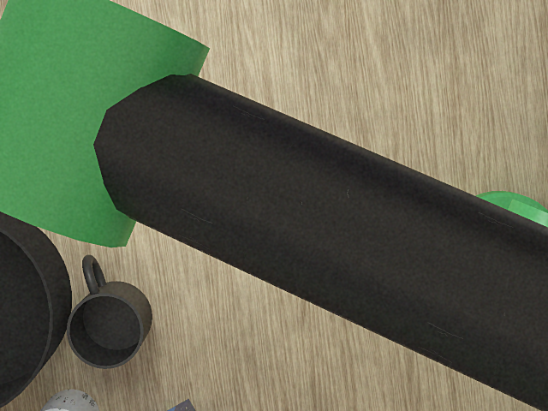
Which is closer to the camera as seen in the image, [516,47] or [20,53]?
[20,53]

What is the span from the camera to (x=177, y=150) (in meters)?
0.47

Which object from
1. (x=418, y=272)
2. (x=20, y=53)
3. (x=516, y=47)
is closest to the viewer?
(x=418, y=272)

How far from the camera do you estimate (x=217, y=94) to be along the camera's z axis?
486 millimetres

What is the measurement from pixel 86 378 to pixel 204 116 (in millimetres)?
733

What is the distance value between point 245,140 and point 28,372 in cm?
75.0

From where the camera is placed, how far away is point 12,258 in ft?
3.73

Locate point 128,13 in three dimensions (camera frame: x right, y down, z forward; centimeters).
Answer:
(-6.3, -8.3, 47.0)

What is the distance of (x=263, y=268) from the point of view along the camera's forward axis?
18.69 inches

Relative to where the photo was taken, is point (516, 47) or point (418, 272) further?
point (516, 47)

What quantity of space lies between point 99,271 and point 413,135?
13.88 inches

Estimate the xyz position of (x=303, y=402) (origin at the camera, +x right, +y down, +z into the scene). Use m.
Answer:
(0.031, 0.208, 1.155)

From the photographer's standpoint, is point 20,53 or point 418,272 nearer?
point 418,272

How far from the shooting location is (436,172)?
1.14 meters

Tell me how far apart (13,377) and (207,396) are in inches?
8.09

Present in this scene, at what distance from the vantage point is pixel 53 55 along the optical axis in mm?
470

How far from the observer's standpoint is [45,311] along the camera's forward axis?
1143mm

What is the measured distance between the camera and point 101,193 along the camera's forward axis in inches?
19.14

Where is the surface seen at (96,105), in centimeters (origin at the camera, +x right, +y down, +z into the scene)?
(-7.7, -4.3, 47.4)

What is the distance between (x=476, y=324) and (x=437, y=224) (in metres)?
0.04

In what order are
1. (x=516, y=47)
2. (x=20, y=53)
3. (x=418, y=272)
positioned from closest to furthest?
(x=418, y=272) < (x=20, y=53) < (x=516, y=47)

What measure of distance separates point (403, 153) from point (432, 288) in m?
0.70

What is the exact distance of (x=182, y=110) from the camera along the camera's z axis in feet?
1.56
